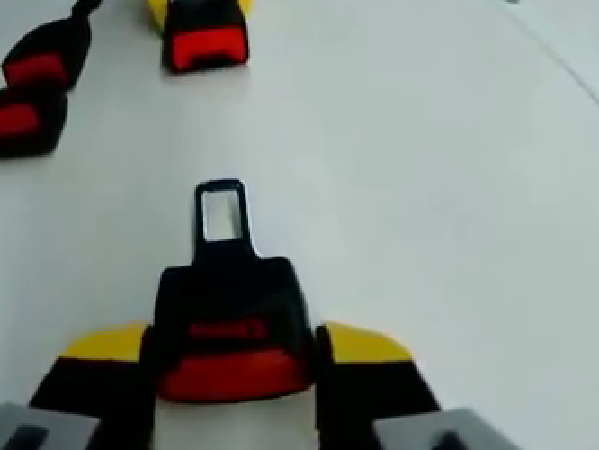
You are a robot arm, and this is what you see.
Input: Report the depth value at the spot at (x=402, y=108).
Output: 206 millimetres.
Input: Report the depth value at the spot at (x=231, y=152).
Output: 181 millimetres.
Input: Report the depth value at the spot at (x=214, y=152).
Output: 181 millimetres.
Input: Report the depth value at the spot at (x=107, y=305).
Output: 136 millimetres.
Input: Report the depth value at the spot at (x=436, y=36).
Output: 254 millimetres.
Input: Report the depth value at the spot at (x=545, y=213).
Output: 175 millimetres.
